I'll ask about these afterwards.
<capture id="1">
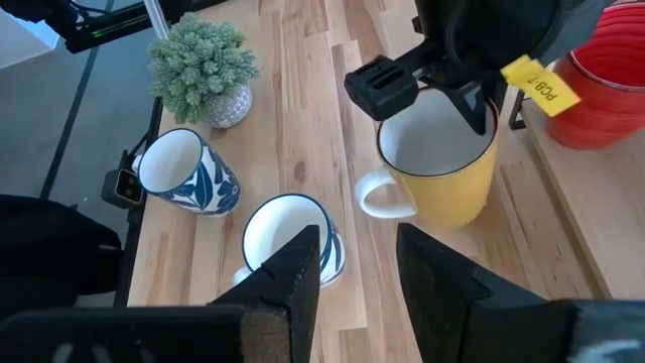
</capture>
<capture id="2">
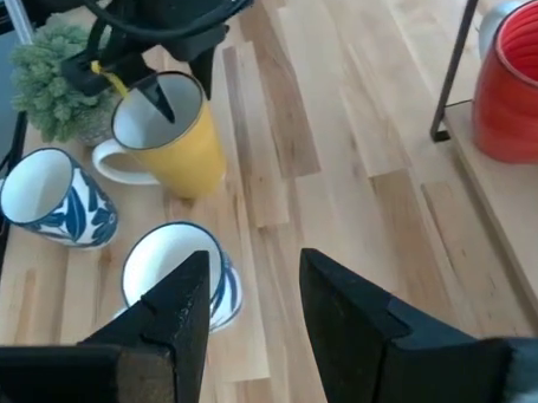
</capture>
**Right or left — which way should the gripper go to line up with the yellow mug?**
left

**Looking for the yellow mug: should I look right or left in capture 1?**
right

